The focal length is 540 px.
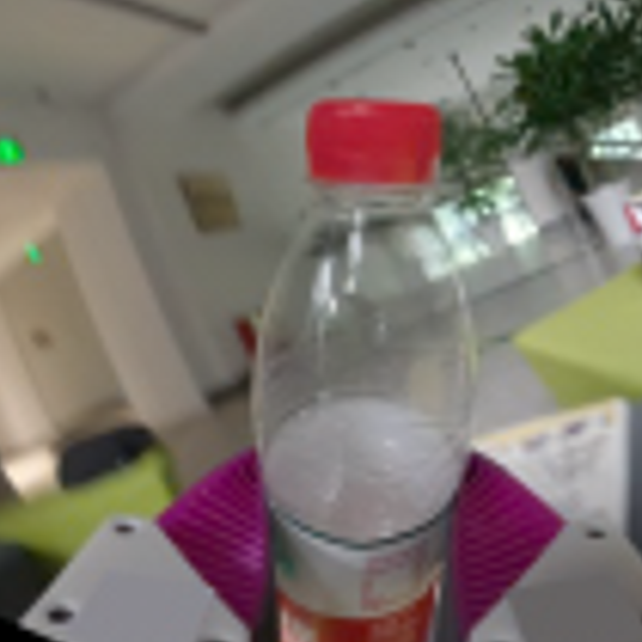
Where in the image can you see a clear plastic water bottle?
[363, 412]

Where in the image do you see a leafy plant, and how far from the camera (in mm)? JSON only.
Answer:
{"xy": [626, 58], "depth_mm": 3013}

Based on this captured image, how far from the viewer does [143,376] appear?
4.839 m

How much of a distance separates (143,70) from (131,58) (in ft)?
1.012

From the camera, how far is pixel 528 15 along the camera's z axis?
19.909 feet

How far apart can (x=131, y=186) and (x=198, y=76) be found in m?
1.339

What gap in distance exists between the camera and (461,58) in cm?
690.4

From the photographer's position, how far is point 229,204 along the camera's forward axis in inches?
235.49

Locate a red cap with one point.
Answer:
[376,149]

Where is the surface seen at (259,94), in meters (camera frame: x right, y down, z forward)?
(-0.788, -2.744, 6.133)

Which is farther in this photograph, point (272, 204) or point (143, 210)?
point (272, 204)

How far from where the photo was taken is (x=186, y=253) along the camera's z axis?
201.28 inches

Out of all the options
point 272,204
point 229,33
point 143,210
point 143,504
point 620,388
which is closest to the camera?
point 620,388

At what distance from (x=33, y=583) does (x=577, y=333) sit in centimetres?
156.4

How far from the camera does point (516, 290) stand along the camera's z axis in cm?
385.4

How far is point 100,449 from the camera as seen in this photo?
1.621 meters

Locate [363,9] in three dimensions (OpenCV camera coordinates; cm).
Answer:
(43.7, -343.9, 521.6)

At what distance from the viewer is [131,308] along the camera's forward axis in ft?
15.480

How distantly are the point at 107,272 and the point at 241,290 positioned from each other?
1519mm

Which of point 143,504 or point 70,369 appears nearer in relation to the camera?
point 143,504
